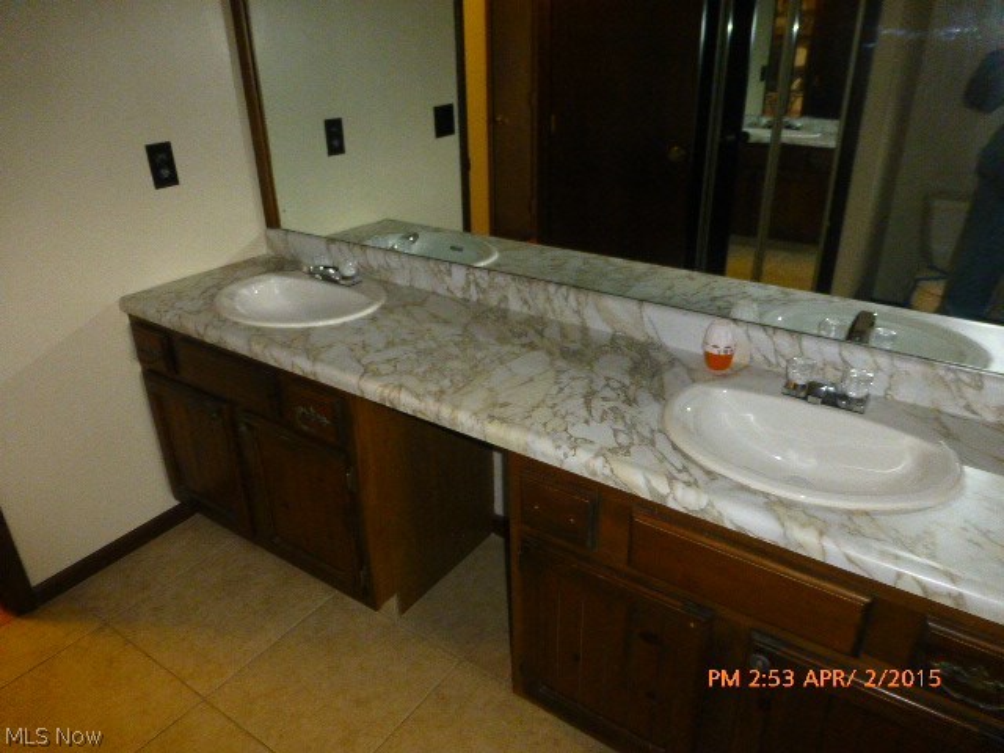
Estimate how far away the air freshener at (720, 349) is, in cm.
149.9
